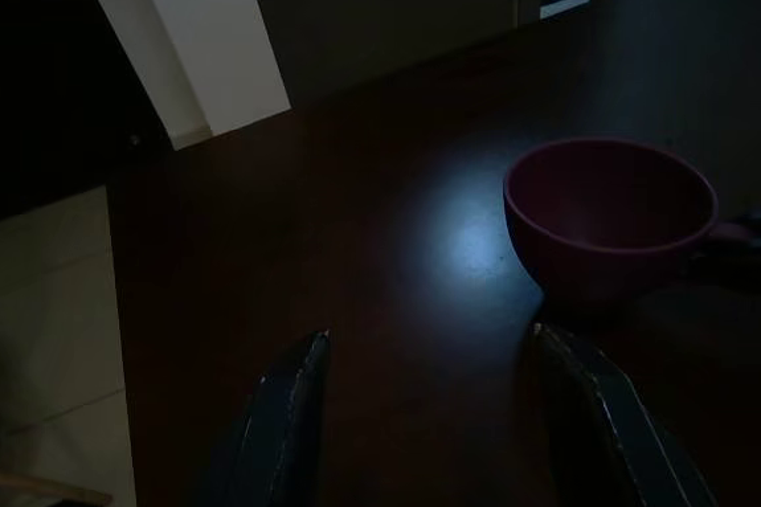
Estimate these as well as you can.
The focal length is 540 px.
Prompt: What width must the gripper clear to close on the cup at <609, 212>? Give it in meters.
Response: It's about 0.092 m across.

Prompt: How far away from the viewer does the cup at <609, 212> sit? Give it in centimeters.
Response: It's roughly 29.6 cm from the lens.

